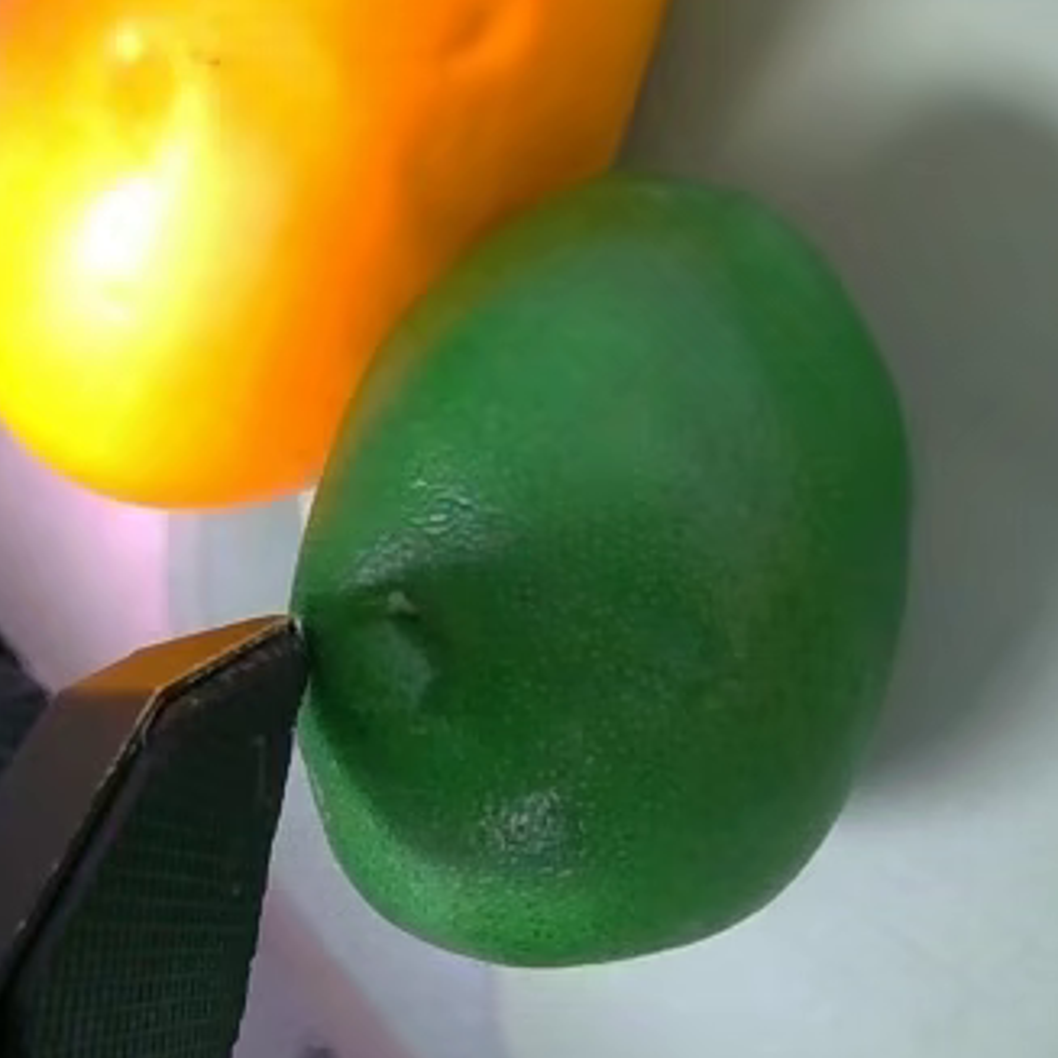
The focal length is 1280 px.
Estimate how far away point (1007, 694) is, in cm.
12.6
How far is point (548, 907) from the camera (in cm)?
9.8
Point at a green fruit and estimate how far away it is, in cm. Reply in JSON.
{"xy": [603, 577], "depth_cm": 9.4}
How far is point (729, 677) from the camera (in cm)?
9.5
